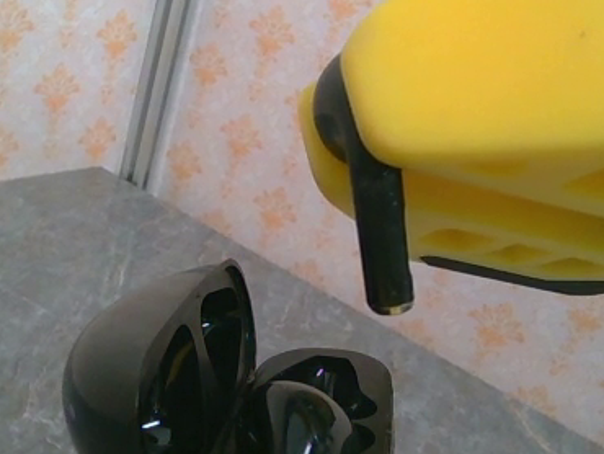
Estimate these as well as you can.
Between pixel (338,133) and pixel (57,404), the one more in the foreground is pixel (338,133).
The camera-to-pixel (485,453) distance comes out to 20.1 inches.
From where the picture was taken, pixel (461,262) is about 4.3 inches away.
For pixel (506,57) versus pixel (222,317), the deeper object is pixel (222,317).
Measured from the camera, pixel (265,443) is 2.6 inches away.
